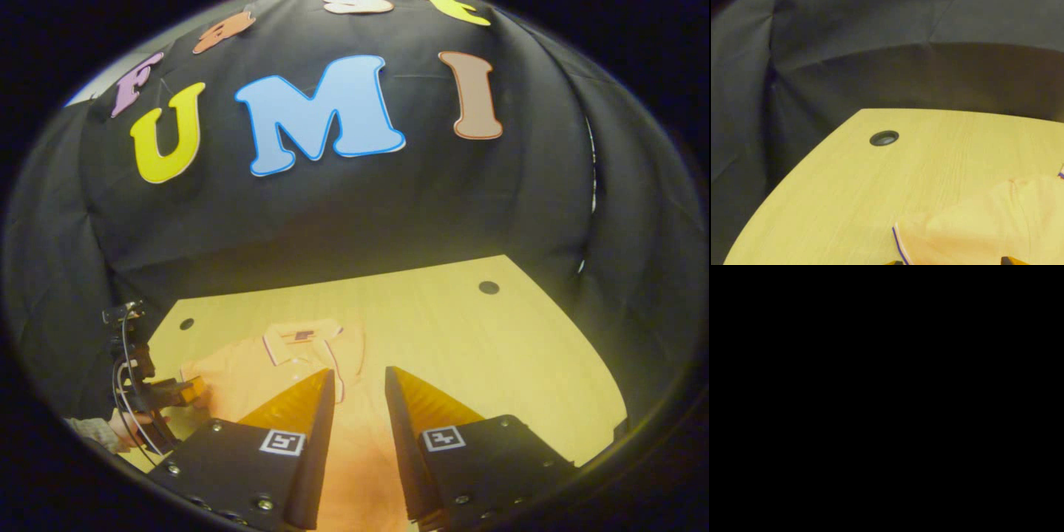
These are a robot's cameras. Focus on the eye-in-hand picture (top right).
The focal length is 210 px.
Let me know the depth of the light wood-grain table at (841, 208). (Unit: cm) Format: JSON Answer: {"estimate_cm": 26.6}
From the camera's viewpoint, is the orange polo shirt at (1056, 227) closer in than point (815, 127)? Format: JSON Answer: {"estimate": true}
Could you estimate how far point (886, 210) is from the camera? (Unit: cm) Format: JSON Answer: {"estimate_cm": 24.5}
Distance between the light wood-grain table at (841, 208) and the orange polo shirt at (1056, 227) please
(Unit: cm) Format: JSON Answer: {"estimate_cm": 27.8}
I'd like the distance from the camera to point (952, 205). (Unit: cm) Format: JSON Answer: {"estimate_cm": 22.6}
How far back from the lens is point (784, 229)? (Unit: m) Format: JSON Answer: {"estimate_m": 0.246}
